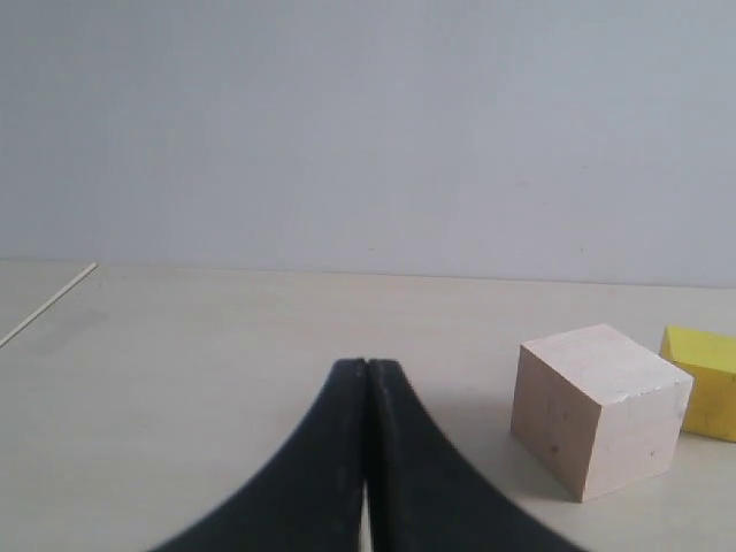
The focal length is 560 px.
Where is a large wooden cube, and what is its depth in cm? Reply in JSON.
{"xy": [597, 408], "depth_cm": 35.4}
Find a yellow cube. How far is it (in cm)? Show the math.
Location: (705, 378)
Opposite edges: (698, 330), (698, 434)
Span in pixels = 434 - 330 = 104 px
Real span: about 8.3 cm
Distance = focal length * real span / span in pixels = 560 * 8.3 / 104 = 44.7 cm
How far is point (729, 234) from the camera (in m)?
0.673
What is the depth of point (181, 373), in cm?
50.8
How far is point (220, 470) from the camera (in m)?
0.401
